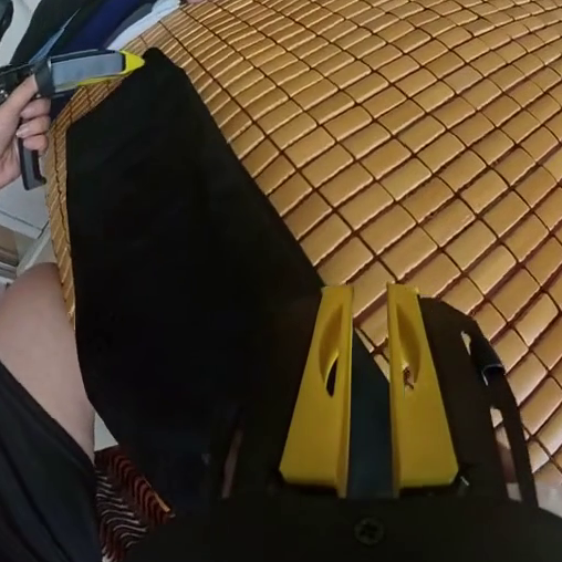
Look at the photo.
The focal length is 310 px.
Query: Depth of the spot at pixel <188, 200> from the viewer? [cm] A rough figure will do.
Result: Approximately 28 cm
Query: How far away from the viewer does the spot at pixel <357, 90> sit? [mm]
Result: Approximately 273 mm
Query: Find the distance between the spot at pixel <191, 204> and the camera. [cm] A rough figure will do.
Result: Approximately 28 cm
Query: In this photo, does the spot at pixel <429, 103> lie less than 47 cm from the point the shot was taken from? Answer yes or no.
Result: Yes
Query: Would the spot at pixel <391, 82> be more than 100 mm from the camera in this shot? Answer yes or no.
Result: Yes
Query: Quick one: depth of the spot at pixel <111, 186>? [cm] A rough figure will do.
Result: Approximately 32 cm
